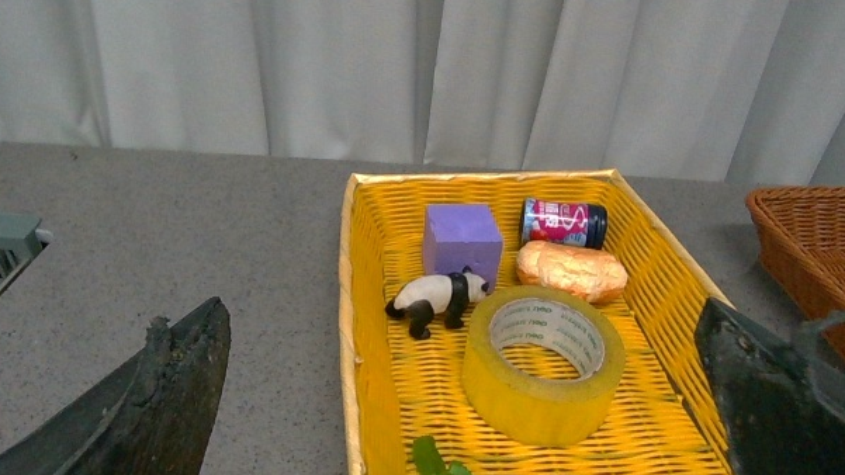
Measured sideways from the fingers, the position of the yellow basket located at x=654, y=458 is 16.2 cm right.
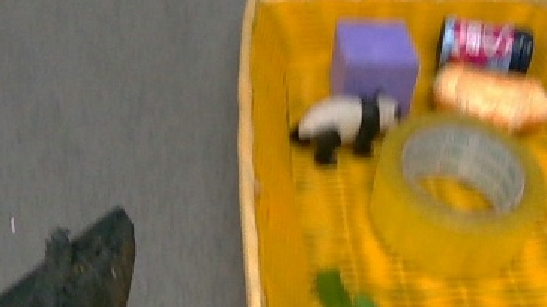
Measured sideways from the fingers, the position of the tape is 7.0 cm right.
